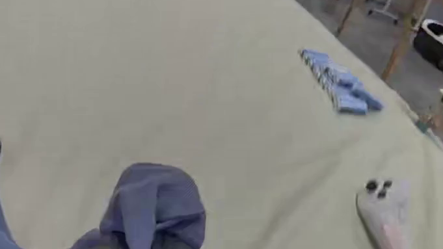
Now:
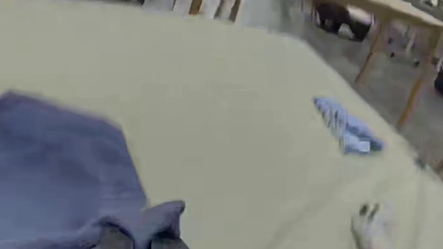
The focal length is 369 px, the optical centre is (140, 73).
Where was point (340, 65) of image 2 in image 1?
[322, 19]
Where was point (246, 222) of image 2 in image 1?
[230, 207]
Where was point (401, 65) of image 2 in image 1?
[379, 22]
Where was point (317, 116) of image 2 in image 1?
[306, 71]
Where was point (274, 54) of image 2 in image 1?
[253, 3]
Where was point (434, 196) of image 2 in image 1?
out of view
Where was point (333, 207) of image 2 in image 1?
[334, 180]
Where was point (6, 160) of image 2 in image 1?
out of view
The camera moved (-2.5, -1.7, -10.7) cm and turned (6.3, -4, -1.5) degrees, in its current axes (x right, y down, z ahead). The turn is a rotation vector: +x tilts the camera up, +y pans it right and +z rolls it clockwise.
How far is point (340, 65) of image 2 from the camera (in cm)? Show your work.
In image 1: (322, 19)
Lens distortion: too large to triangulate
Depth by eye ≈ 312.2 cm
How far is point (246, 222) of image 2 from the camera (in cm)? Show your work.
In image 1: (230, 207)
Lens distortion: too large to triangulate
Depth by eye ≈ 41.1 cm
